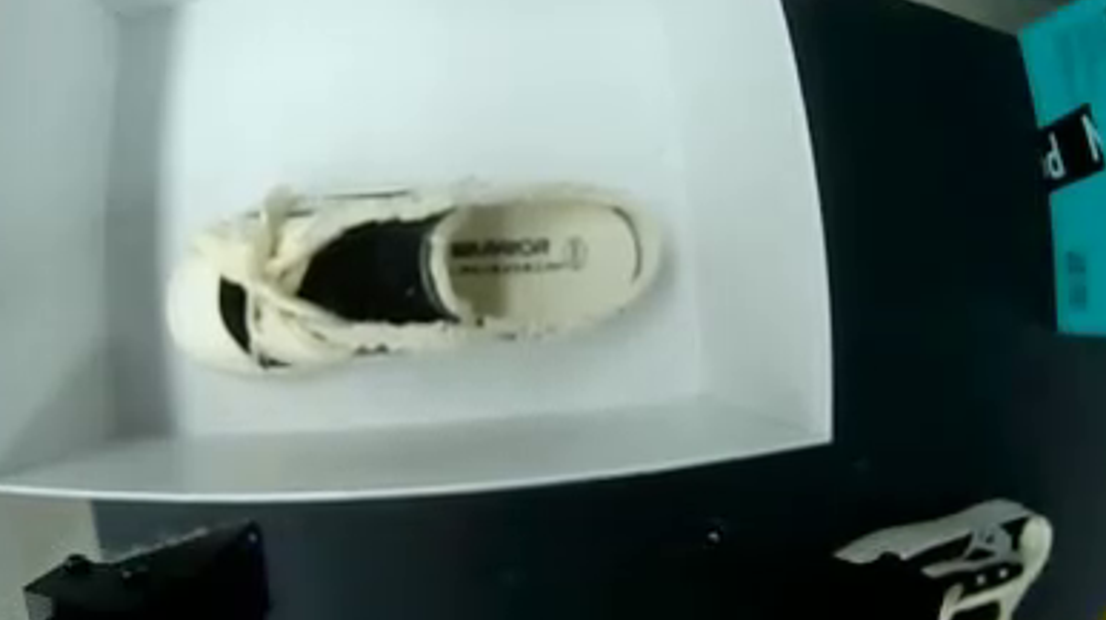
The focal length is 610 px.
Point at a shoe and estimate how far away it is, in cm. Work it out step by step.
Position in the image: (307, 281)
Edge pixels: (404, 192), (420, 351)
Apparent span = √((420 − 404)² + (351 − 192)²) = 160 px
True span ≈ 6.8 cm
Distance from the camera = focal length × true span ÷ apparent span = 610 × 6.8 ÷ 160 = 25.9 cm
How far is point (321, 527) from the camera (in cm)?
34.3
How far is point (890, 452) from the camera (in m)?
0.348
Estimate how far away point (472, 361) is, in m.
0.341
